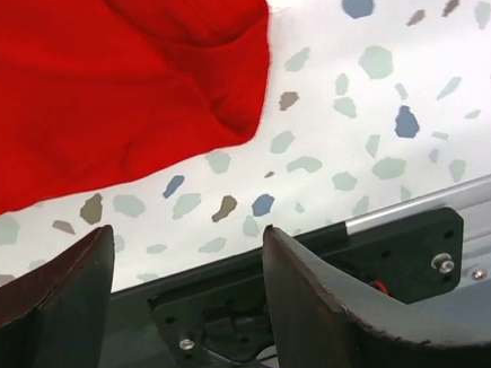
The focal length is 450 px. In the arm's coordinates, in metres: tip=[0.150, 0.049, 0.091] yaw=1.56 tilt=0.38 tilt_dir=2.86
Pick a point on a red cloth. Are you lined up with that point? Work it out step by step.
Red cloth: pixel (20, 57)
Where the gripper would land: (172, 141)
Error right in the image ≈ -0.063 m
Error up in the image ≈ 0.044 m
Image right, in the arm's axes = (cos(yaw), sin(yaw)) = (cos(1.56), sin(1.56)) = (0.011, 1.000)
Image up, in the arm's axes = (-sin(yaw), cos(yaw)) = (-1.000, 0.011)
Move = error right × image right + error up × image up = -0.063 × (0.011, 1.000) + 0.044 × (-1.000, 0.011) = (-0.045, -0.063) m
Goal = tip + move = (0.150, 0.049) + (-0.045, -0.063) = (0.105, -0.014) m
Length of the move = √((-0.045)² + (-0.063)²) = 0.077 m
Lined up (within 0.02 m)? 0.077 ≥ 0.02, so no
